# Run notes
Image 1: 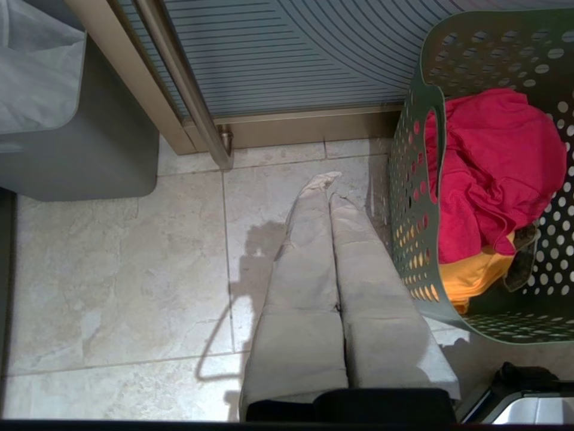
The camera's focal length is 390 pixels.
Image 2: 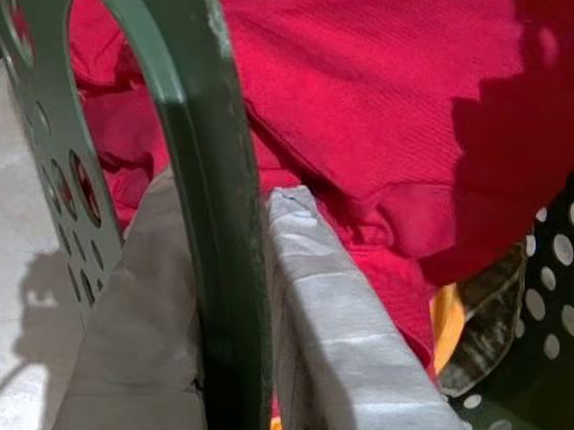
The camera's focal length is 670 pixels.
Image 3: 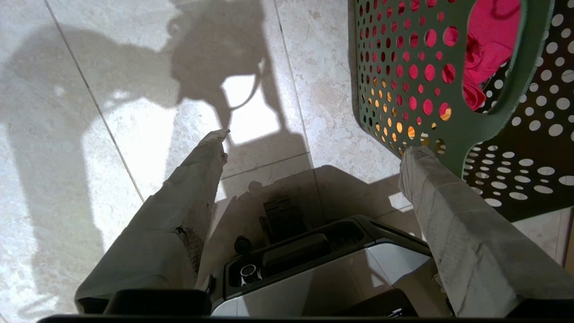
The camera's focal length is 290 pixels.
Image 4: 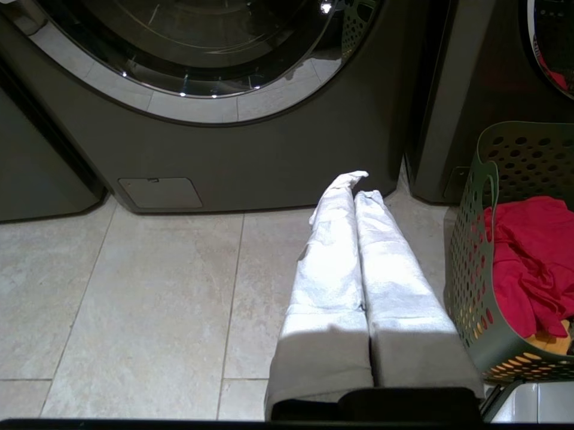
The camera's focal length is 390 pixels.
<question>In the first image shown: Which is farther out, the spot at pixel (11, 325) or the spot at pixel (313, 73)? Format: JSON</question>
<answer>{"result": "spot at pixel (11, 325)"}</answer>
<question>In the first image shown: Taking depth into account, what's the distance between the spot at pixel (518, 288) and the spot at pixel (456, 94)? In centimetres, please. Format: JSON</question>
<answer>{"result_cm": 33.8}</answer>
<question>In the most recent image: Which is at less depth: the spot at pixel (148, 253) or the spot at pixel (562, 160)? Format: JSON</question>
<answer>{"result": "spot at pixel (562, 160)"}</answer>
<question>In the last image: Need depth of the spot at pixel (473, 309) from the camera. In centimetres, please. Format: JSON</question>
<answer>{"result_cm": 56.5}</answer>
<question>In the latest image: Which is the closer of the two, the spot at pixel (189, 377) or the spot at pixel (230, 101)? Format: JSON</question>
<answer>{"result": "spot at pixel (230, 101)"}</answer>
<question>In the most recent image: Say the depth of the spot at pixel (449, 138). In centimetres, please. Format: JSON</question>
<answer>{"result_cm": 74.1}</answer>
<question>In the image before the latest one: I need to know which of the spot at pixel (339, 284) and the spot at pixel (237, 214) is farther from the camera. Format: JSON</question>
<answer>{"result": "spot at pixel (237, 214)"}</answer>
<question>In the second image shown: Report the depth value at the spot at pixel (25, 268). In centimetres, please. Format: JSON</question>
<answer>{"result_cm": 67.1}</answer>
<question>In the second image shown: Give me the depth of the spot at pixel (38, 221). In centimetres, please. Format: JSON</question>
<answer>{"result_cm": 68.7}</answer>
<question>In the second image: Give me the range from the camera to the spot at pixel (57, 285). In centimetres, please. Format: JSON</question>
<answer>{"result_cm": 67.5}</answer>
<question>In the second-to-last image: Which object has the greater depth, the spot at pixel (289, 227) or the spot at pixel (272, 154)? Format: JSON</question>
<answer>{"result": "spot at pixel (272, 154)"}</answer>
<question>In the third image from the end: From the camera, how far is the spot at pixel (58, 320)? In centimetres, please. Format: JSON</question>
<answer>{"result_cm": 67.0}</answer>
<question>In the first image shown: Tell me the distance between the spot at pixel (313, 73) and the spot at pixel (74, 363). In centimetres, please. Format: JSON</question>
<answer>{"result_cm": 62.5}</answer>
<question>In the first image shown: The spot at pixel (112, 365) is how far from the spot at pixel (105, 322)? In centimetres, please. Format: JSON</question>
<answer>{"result_cm": 7.5}</answer>
